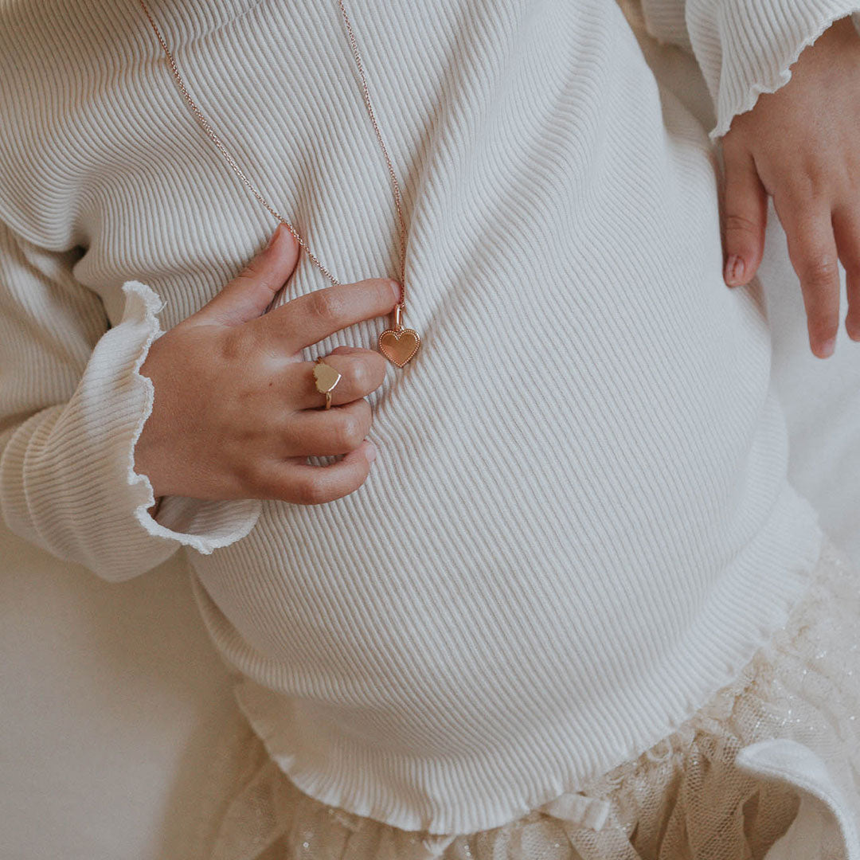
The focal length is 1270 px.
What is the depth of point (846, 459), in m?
0.47
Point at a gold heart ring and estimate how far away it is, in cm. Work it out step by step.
Position in the image: (325, 379)
Edge pixels: (321, 357), (330, 408)
Size in pixels = √((330 − 321)² + (408 − 357)²) = 52 px
Real size ≈ 1.4 cm
Depth = focal length × real size ÷ size in pixels = 1270 × 1.4 ÷ 52 = 34.2 cm
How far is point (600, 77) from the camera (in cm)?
37.6
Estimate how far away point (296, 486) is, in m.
0.35
